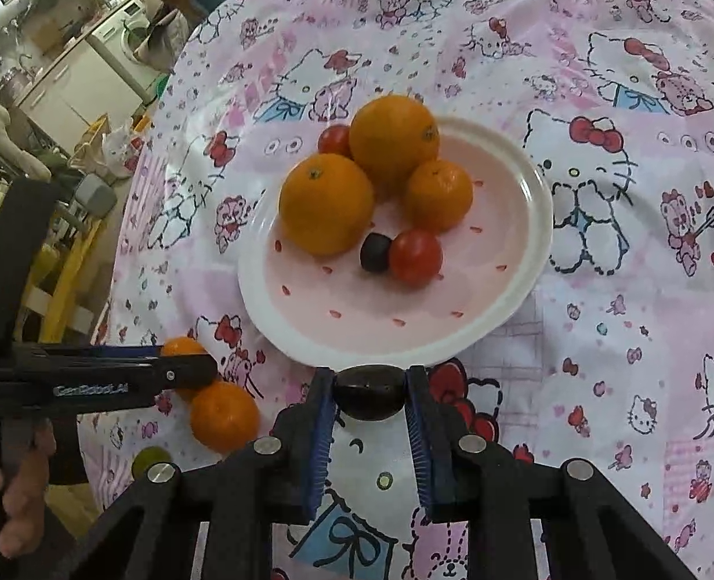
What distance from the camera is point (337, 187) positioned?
0.203 m

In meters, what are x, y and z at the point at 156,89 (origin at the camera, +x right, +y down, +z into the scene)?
(-1.536, -1.513, 2.087)

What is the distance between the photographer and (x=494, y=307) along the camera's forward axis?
162 millimetres

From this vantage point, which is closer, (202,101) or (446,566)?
(446,566)

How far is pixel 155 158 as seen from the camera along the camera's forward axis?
15.53 inches

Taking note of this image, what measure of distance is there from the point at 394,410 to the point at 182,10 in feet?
1.995

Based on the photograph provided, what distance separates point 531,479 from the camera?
0.067m

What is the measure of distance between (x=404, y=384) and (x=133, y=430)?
22.4cm

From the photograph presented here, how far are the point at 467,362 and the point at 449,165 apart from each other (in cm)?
11.6

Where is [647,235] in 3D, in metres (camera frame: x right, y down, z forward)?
(0.169, -0.032, 0.157)

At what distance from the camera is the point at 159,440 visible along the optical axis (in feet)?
0.692

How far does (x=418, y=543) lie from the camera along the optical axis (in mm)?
136

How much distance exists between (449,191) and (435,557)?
0.195 metres

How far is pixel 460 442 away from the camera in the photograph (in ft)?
0.257

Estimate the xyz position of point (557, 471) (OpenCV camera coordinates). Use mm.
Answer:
(47, 44, 68)

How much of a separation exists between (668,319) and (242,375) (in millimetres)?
260

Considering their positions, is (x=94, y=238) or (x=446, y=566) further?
(x=94, y=238)

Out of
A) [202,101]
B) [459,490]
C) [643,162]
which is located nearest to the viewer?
[459,490]

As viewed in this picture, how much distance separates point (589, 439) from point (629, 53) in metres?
0.340

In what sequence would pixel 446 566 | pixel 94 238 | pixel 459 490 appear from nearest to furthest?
pixel 459 490 → pixel 446 566 → pixel 94 238

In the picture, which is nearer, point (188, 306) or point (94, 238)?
point (188, 306)

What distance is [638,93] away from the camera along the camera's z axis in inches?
7.50

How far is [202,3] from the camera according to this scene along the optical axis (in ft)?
1.220
